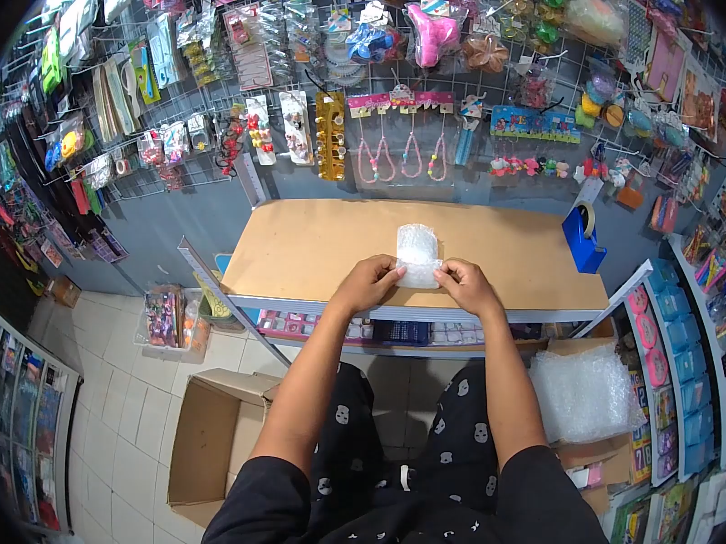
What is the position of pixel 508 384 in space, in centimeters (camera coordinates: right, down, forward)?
(22.6, 17.5, 36.8)

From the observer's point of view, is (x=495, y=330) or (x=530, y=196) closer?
(x=495, y=330)

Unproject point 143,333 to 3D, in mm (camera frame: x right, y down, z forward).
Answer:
(-1234, 337, 1181)

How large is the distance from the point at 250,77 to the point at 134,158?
0.48 metres

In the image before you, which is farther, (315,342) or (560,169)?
(560,169)

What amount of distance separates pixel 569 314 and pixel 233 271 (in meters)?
0.74

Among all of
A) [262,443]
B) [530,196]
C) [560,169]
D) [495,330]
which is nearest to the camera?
[262,443]

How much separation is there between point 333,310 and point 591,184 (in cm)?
69.0

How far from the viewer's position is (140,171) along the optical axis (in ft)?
2.25

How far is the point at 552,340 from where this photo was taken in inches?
22.94

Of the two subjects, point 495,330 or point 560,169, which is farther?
point 560,169

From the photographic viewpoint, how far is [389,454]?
91.6cm

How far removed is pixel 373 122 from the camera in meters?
0.53

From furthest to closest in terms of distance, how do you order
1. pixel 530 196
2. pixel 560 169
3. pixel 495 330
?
1. pixel 530 196
2. pixel 560 169
3. pixel 495 330

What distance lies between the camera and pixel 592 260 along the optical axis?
18.63 inches

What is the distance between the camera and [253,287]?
21.56 inches

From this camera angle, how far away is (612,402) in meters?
0.46

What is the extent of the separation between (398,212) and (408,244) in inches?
4.69

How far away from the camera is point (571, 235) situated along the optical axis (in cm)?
54.7

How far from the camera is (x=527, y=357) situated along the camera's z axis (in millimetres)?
595

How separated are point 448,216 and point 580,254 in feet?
1.13

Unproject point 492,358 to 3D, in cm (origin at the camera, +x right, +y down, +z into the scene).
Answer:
(21.3, 14.3, 40.9)

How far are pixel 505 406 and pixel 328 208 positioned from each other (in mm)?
574
